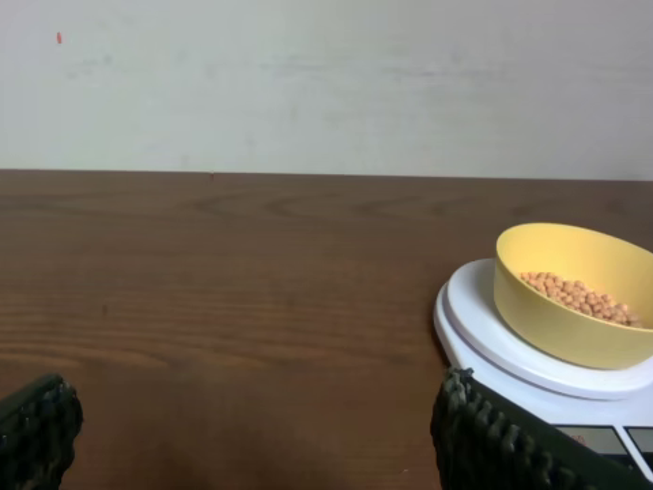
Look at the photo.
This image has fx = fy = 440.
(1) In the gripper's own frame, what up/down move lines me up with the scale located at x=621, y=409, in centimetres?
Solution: Down: 14.0 cm.
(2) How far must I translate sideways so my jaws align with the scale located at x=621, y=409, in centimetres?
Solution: Right: 22.5 cm.
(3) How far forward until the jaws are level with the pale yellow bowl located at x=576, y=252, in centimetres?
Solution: ~23.4 cm.
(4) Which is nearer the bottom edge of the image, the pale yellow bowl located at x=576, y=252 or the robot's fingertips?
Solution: The robot's fingertips.
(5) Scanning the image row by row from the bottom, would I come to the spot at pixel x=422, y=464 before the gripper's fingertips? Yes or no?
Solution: Yes.
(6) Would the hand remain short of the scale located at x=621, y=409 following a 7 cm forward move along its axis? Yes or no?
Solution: Yes.
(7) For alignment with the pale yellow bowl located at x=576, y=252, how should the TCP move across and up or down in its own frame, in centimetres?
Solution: Right: 24.6 cm and down: 8.3 cm.
